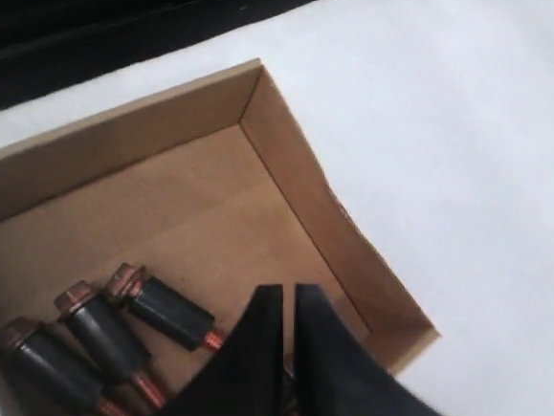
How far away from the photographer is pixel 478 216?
30.7 centimetres

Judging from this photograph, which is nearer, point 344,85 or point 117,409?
point 117,409

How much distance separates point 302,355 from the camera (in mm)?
97

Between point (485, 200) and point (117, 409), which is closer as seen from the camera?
point (117, 409)

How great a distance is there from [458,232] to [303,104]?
12.6 centimetres

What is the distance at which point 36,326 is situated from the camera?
0.186m

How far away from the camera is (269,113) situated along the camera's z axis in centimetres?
22.9

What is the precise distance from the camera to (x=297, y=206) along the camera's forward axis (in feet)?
0.807

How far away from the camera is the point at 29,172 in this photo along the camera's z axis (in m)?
0.187

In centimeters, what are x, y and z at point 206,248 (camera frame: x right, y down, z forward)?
(-3.5, 2.0, 23.6)

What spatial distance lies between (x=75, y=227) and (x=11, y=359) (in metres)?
0.061

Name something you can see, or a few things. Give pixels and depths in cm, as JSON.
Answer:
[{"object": "box", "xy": [293, 176], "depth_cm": 23.7}]

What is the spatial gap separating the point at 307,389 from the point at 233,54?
9.12 inches

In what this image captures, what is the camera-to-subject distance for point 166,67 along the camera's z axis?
0.263m

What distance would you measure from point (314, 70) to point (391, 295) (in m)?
0.156

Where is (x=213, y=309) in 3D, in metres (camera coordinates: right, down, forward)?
(-0.030, 0.048, 0.228)

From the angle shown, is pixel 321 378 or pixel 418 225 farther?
pixel 418 225

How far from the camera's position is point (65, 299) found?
19.4 centimetres
